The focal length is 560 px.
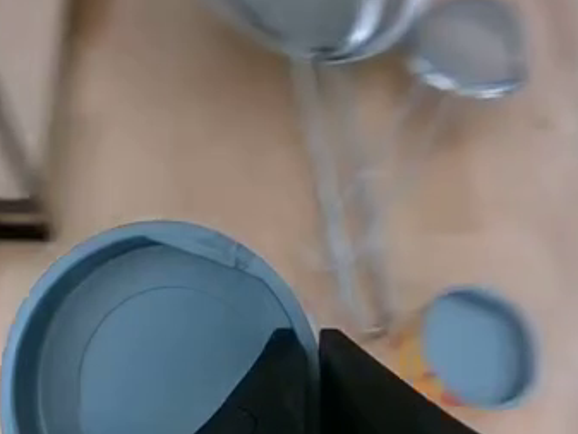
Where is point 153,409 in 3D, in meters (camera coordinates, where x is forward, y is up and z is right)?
(0.112, -0.040, -0.028)

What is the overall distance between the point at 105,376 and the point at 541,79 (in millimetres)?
409

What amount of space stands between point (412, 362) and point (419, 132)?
163 mm

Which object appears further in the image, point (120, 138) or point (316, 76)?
point (316, 76)

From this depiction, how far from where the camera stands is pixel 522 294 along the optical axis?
1.112ft

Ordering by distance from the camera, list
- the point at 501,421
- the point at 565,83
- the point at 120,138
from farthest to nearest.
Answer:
the point at 565,83 > the point at 120,138 > the point at 501,421

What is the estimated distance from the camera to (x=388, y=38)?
14.79 inches

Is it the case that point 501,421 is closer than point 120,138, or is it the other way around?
point 501,421

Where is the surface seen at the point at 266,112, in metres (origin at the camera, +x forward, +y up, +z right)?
(0.362, 0.067, -0.015)

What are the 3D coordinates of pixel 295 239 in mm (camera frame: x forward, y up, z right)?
(324, -13, 3)

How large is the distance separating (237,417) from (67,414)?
0.062 m

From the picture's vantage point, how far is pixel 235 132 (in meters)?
0.350

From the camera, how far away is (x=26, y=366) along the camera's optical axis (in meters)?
0.108

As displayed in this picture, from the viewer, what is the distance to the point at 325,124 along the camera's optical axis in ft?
1.196

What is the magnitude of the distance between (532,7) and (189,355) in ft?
1.491

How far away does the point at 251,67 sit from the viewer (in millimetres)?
376

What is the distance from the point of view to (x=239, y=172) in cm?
33.7

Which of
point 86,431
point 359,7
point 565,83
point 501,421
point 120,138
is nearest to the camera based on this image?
point 86,431

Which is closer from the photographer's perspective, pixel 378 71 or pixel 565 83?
pixel 378 71

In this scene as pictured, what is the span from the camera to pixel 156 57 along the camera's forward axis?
36.4 centimetres

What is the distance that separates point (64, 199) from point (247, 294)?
0.226 metres

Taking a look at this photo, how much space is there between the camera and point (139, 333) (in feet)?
0.374

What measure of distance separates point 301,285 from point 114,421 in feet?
0.670
